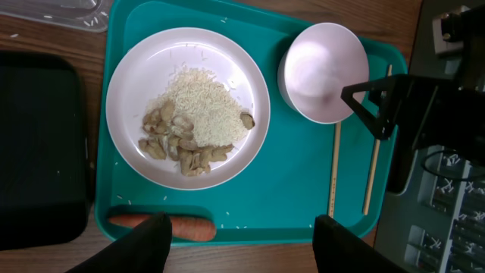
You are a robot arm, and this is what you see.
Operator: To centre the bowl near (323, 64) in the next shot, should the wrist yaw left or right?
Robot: right
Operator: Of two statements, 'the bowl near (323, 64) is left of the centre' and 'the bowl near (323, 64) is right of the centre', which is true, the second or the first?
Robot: the second
